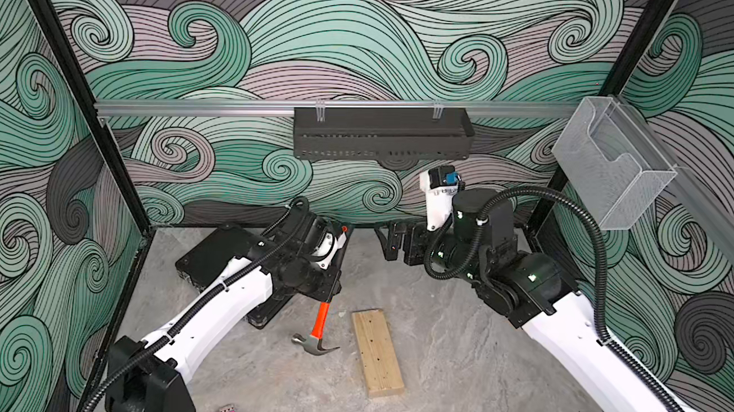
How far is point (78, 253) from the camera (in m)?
0.952
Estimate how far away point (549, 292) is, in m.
0.463
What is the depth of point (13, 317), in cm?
75.3
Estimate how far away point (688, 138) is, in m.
0.753
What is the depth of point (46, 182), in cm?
84.1
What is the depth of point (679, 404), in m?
0.411
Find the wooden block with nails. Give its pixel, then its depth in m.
(383, 374), 0.891 m
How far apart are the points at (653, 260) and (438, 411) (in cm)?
53.9
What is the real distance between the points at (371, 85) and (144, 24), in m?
0.499
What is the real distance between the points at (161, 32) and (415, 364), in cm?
90.9
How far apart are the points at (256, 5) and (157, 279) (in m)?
0.712
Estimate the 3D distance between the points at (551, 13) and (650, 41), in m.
0.210
